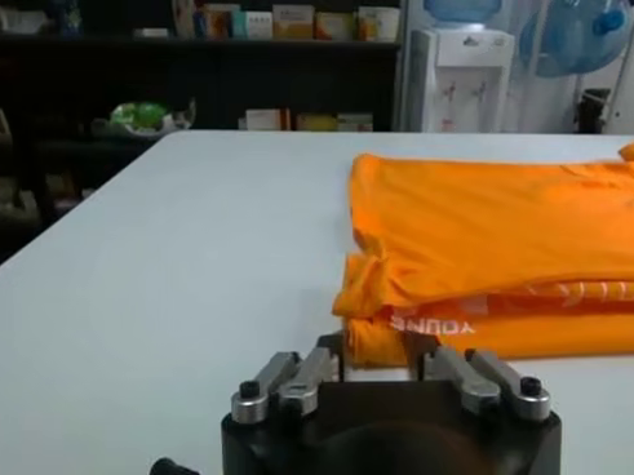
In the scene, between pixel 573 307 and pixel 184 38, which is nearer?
pixel 573 307

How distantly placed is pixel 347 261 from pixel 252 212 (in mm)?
136

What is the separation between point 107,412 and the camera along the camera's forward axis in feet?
0.670

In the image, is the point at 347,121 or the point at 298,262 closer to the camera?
the point at 298,262

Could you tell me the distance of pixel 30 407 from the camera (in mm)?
209

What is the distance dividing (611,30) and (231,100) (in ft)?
4.486

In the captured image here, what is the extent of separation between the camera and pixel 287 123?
5.783ft

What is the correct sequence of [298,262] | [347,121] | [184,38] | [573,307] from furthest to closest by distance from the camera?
[347,121] → [184,38] → [298,262] → [573,307]

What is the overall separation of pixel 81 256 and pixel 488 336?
0.947 ft

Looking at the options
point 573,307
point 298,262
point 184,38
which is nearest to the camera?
point 573,307

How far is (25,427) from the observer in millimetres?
199

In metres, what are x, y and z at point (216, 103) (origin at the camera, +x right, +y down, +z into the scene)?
(-0.412, -0.550, 1.805)

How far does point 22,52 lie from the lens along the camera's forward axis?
1.741 metres

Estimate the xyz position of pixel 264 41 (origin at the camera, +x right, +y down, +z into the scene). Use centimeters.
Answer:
(-18.0, -67.5, 149.9)

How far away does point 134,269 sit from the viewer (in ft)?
1.021

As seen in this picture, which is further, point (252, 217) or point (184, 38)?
point (184, 38)

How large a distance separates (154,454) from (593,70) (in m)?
1.686

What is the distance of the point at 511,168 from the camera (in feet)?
1.529

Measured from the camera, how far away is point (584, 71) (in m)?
1.381

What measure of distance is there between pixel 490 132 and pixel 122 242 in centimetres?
144.1

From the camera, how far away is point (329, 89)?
68.78 inches

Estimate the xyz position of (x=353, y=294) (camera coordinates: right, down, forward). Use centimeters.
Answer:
(2.2, 3.4, 25.4)

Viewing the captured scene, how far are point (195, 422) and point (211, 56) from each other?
5.755 ft
